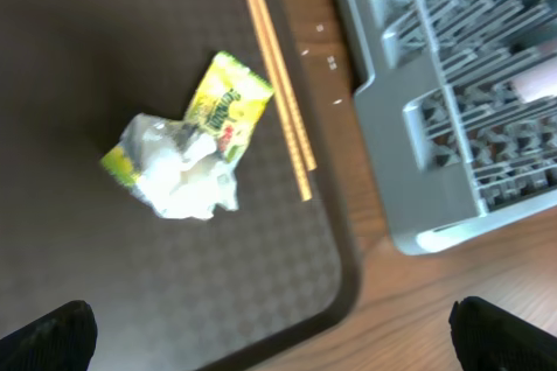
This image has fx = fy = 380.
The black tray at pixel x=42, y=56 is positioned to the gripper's left.
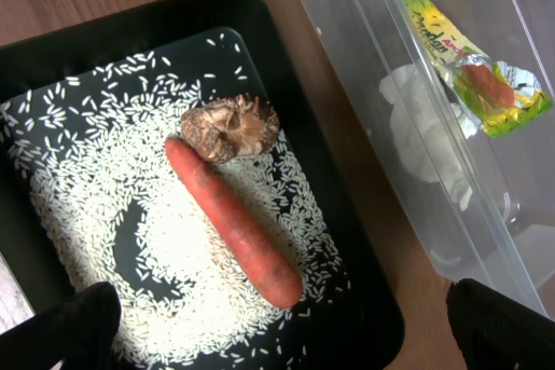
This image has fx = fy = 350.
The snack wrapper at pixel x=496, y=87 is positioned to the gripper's right.
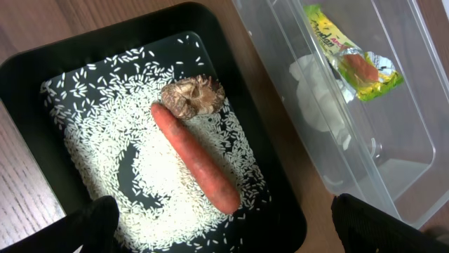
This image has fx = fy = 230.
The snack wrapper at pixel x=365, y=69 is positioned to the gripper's right.
